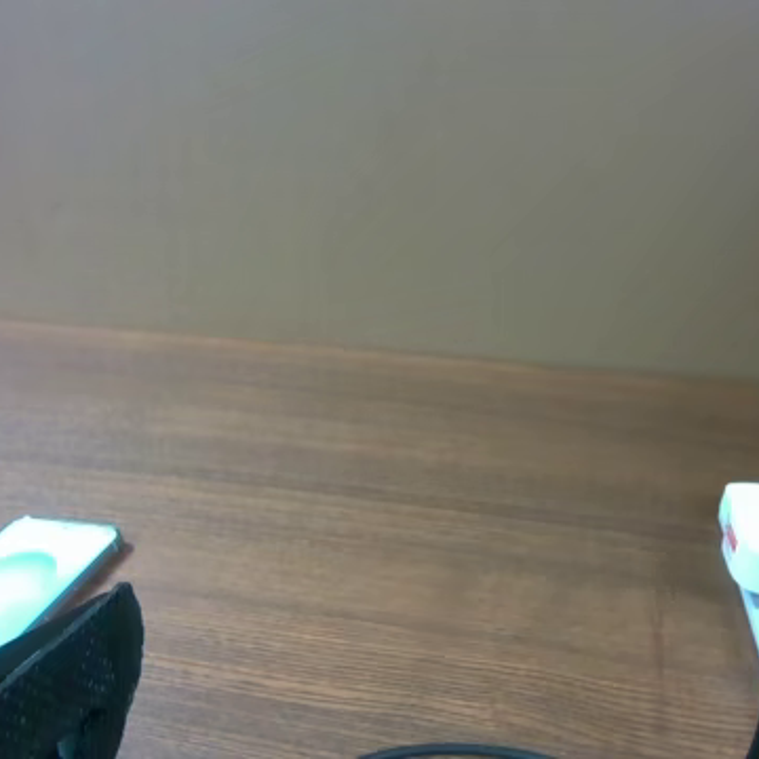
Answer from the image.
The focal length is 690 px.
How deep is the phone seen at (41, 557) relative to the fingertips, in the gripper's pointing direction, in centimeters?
21.7 centimeters
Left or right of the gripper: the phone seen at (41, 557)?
left
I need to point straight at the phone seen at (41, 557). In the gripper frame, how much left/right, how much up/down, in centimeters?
left: 23.2 centimeters, then down: 16.7 centimeters
